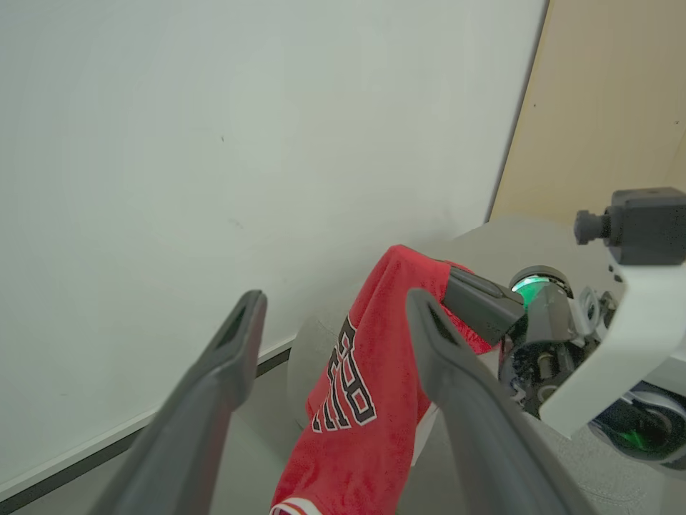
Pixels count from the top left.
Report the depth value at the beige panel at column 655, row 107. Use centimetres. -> About 119.8cm
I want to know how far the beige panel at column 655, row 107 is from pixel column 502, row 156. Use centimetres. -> About 56.5cm
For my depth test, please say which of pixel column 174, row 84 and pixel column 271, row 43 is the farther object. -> Pixel column 271, row 43
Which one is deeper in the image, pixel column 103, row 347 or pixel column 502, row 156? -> Pixel column 502, row 156
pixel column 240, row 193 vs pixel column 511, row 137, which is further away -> Pixel column 511, row 137
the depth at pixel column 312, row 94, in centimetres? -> About 75.4cm
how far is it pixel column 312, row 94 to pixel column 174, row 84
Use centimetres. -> About 30.0cm
